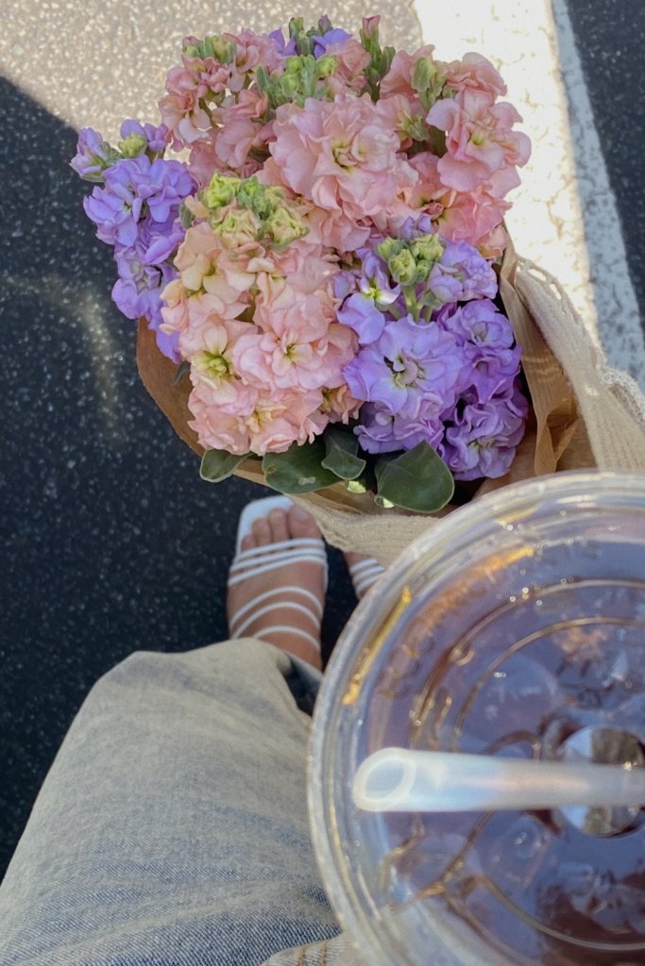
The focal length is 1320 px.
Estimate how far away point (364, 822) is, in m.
0.69
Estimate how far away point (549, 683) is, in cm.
71.6
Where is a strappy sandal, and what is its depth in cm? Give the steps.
Pixel: (275, 562)
Opposite edges: (265, 498), (282, 632)
Apparent size = √((282 − 265)² + (632 − 498)²) = 135 px
True size ≈ 12.8 cm
Depth = focal length × true size / apparent size = 1320 × 12.8 / 135 = 125.2 cm
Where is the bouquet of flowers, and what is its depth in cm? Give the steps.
Pixel: (323, 259)
Opposite edges: (230, 36), (432, 511)
Apparent size = √((432 − 230)² + (511 − 36)²) = 516 px
True size ≈ 27.9 cm
Depth = focal length × true size / apparent size = 1320 × 27.9 / 516 = 71.4 cm
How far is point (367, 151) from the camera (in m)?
0.68
